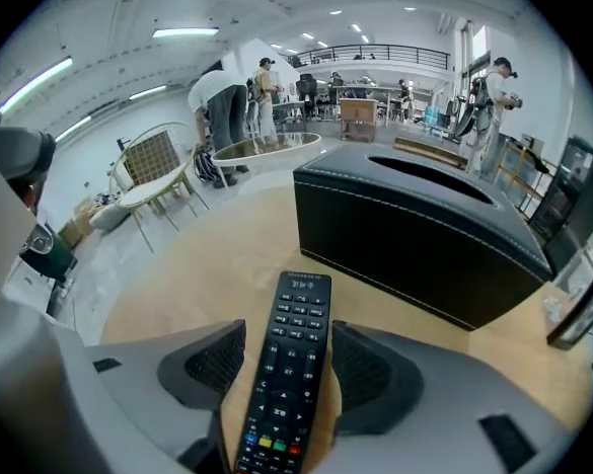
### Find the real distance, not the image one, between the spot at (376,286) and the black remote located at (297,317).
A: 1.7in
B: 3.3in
B

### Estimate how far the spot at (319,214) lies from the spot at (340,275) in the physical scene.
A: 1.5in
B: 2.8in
B

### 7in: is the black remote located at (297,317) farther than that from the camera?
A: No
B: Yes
A

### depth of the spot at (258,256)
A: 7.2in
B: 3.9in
A

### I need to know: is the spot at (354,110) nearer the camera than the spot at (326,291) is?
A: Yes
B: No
B

